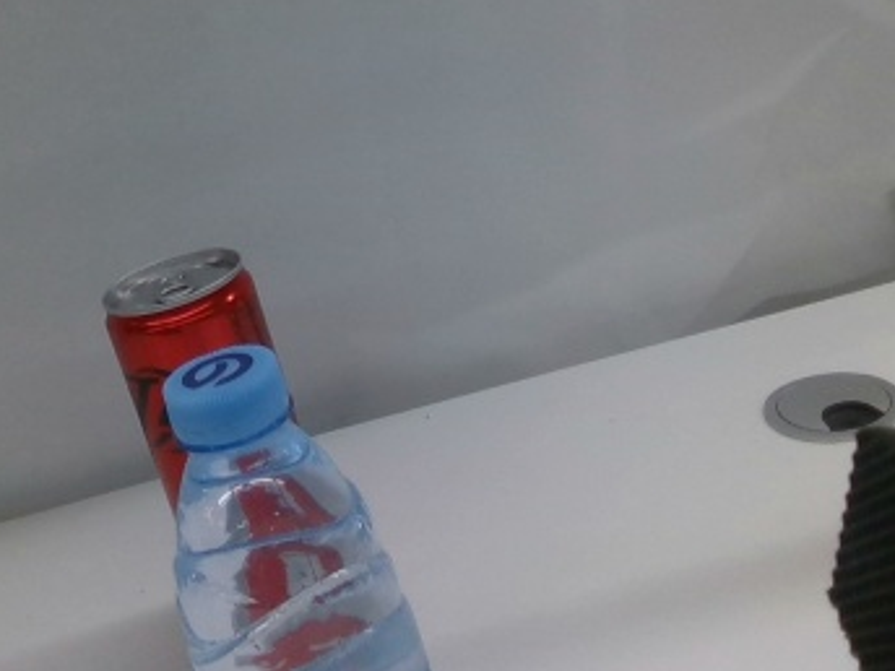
[request] Suppose a robot must pull the blue cap at pixel (227, 391), not push it, so it lines up with the image centre. Which side of the blue cap at pixel (227, 391) should the gripper hold, left or right? Return JSON.
[reply] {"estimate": "right"}
[request] If this photo were flipped top-to-bottom, on which side of centre would the blue cap at pixel (227, 391) be: right or left? Return JSON.
[reply] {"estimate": "left"}
